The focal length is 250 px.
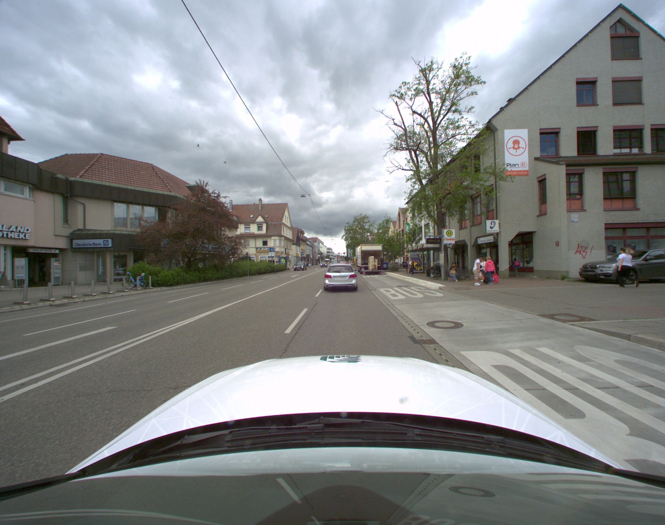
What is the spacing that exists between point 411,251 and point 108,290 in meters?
24.1

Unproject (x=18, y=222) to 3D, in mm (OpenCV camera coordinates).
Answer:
(-20446, -2437, 15969)

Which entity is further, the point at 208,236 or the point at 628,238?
the point at 208,236

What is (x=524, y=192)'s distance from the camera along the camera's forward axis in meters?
16.1

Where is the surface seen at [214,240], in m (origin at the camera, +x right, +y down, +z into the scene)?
(-11.49, -1.94, 23.21)

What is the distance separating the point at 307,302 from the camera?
960cm

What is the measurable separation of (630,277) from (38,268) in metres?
36.9

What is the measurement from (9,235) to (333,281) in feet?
67.0

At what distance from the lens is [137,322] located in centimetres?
653

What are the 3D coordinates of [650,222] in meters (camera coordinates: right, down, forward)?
(18.22, -2.21, 14.46)

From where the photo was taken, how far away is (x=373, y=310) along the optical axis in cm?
781

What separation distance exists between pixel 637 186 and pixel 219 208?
27.9 metres

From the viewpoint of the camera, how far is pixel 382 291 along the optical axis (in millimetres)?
12903

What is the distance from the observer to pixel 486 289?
1166 cm

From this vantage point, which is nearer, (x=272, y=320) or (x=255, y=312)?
(x=272, y=320)

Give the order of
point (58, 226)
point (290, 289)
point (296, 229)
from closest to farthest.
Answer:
1. point (290, 289)
2. point (58, 226)
3. point (296, 229)

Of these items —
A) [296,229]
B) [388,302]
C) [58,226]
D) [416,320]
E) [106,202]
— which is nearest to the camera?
[416,320]

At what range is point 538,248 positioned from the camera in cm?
1615

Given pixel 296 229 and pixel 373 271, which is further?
pixel 296 229

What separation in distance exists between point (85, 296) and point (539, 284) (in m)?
23.1

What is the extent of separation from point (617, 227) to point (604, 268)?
15.8ft

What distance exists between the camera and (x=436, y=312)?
717cm

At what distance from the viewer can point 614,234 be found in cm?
1508
